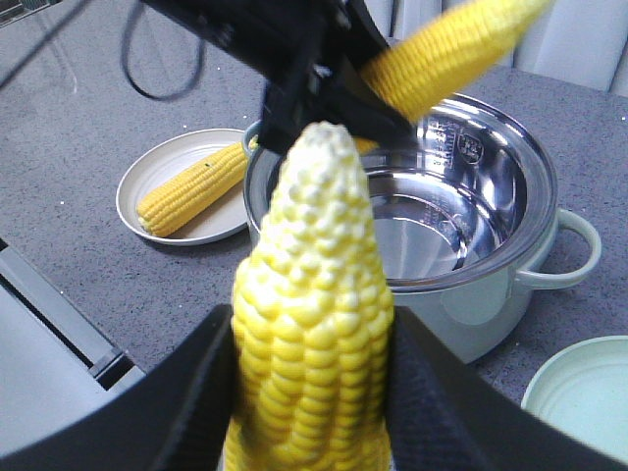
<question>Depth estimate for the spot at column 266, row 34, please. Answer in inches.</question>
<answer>10.3 inches or so.</answer>
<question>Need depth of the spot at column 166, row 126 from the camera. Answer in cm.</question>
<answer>Roughly 70.0 centimeters from the viewpoint.</answer>
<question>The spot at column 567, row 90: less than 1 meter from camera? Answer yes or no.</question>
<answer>Yes</answer>
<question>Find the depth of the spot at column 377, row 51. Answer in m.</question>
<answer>The depth is 0.305 meters.</answer>
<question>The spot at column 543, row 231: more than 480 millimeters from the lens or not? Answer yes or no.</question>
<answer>No</answer>
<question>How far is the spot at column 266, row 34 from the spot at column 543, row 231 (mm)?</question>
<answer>About 220 millimeters apart.</answer>
